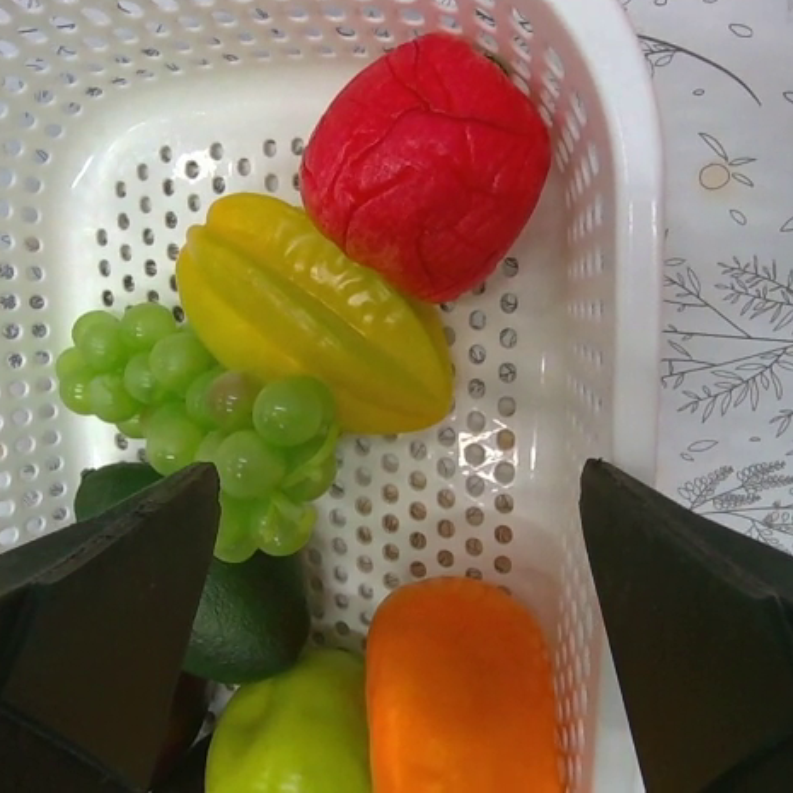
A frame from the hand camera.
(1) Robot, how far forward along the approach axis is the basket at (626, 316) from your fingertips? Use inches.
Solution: 0.7 inches ahead.
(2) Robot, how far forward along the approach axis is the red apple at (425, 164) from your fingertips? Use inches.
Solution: 2.5 inches ahead.
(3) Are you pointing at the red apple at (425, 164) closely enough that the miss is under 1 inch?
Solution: no
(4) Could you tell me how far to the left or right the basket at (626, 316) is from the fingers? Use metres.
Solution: 0.047 metres to the right, approximately.
